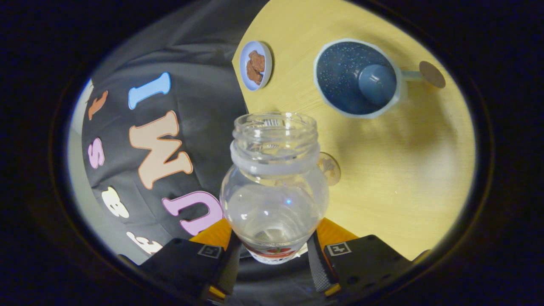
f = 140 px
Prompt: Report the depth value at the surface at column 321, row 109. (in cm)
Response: It's 24.5cm away.

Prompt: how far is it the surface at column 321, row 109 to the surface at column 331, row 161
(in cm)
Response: 12.1cm or so.

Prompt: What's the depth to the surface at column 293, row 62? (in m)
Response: The depth is 0.235m.

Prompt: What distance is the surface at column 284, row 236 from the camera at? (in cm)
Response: Somewhere near 7.2cm.

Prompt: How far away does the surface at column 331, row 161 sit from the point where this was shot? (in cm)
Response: Around 26.1cm.

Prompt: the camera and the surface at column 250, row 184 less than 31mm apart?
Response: no

